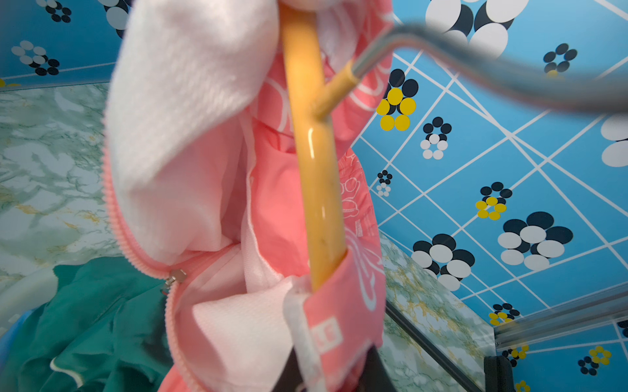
point (527, 307) observed depth: 533 mm.
point (564, 285) depth beyond point (70, 151): 83 mm.
point (354, 322) camera depth: 67 mm.
true distance point (70, 151) to point (564, 285): 1007 mm.
point (410, 337) to point (354, 322) straight line: 502 mm.
point (83, 300) z-depth: 186 mm.
point (527, 307) to point (481, 236) straight line: 208 mm.
